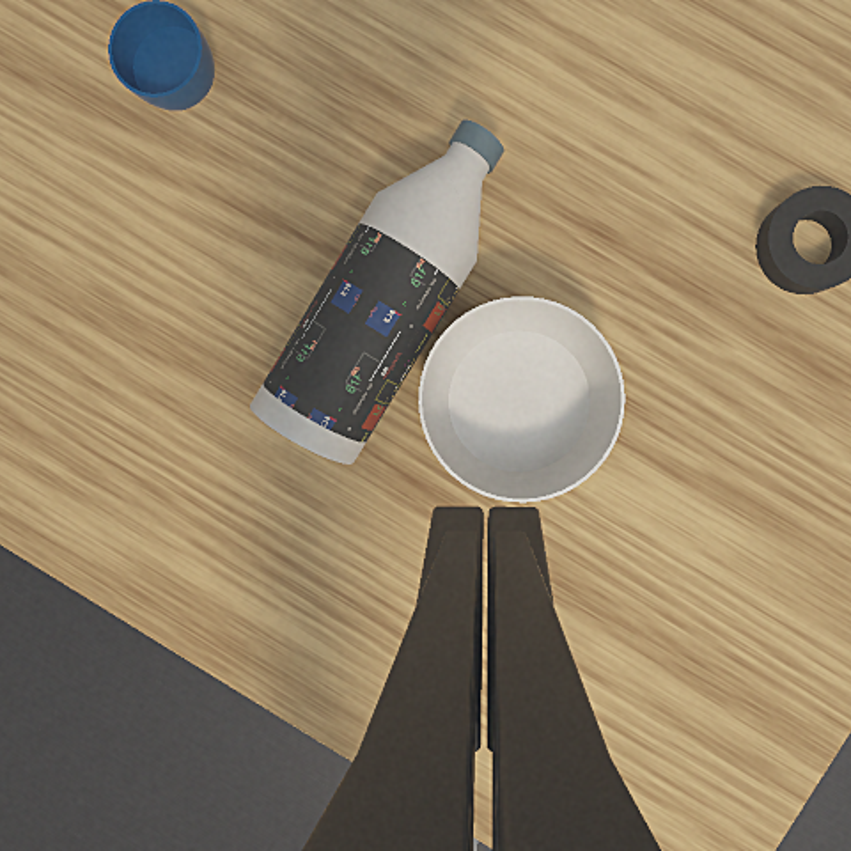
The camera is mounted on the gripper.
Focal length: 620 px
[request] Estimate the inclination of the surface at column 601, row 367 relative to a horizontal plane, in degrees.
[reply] 80
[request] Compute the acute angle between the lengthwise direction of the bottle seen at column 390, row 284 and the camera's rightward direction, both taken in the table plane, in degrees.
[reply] 58
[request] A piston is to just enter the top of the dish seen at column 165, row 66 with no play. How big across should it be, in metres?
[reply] 0.055
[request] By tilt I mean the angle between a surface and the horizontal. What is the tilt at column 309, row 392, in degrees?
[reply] 0
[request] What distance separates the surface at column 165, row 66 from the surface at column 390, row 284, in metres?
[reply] 0.230
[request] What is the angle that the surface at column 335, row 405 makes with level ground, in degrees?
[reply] 27
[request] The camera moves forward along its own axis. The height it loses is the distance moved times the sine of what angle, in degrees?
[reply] 83
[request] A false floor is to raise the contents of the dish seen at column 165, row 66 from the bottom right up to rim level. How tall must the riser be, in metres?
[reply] 0.019
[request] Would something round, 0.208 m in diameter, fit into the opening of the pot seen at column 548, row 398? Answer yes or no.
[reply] No
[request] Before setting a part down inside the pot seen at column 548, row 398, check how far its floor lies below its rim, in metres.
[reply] 0.053
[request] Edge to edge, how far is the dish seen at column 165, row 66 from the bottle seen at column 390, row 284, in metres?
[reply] 0.141
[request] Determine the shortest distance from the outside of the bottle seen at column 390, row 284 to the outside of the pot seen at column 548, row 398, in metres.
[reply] 0.009
